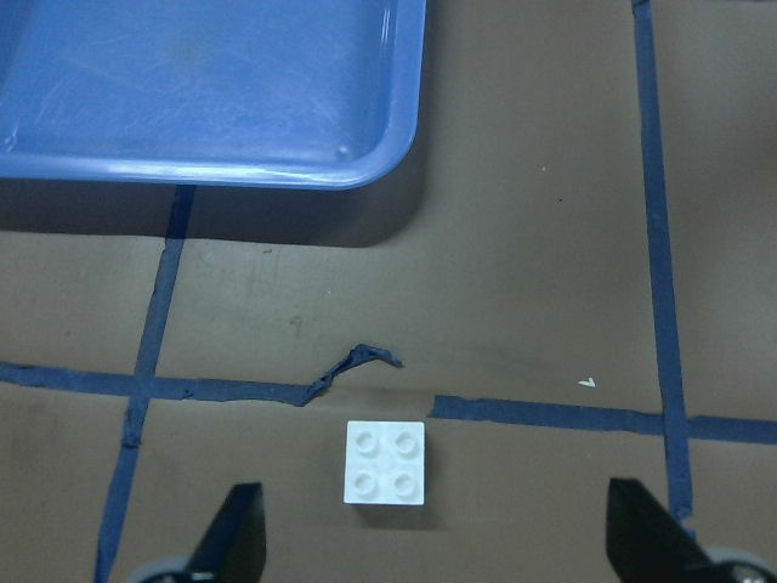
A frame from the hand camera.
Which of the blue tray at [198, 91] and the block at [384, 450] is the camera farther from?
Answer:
blue tray
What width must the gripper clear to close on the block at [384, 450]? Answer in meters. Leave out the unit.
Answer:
0.031
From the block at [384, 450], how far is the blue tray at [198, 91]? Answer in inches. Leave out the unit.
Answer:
8.6
